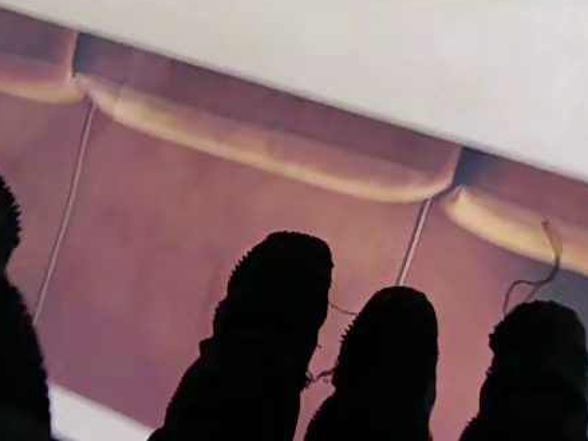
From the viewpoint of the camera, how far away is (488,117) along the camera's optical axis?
0.388 metres

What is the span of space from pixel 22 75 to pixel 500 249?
502 mm

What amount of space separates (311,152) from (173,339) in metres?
0.227

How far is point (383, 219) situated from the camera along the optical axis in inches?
25.30

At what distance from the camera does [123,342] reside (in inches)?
28.44

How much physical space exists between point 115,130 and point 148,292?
0.170m

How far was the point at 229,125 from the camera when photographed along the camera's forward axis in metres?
0.673

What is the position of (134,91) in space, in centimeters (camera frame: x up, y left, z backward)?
(12.8, 15.8, -70.9)

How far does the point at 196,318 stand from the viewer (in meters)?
0.698

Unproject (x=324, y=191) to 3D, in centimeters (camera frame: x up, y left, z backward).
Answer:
(2.7, -2.6, -66.1)

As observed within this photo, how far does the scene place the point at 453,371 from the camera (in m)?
0.621

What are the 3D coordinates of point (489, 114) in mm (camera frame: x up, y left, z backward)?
(54, -98, -380)

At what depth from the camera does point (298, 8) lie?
31.6 cm

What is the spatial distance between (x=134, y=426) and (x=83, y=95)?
13.38 inches

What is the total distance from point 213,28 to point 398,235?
0.979 feet

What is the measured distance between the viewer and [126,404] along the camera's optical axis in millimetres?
716

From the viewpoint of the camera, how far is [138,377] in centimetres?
71.4
